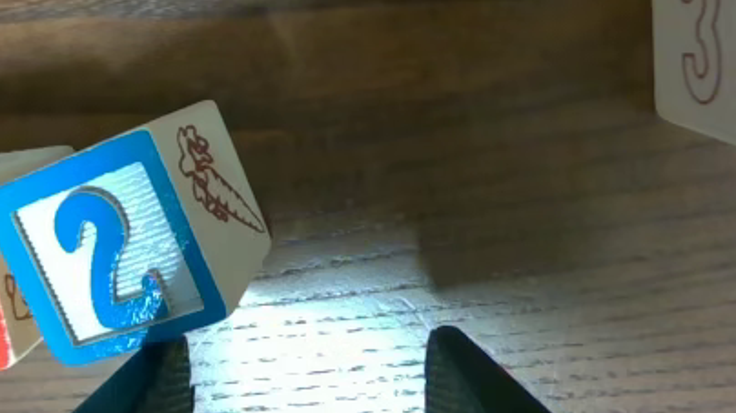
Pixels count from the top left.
The block @ (130,226) is located 3.7 cm from the end effector's fingertips.
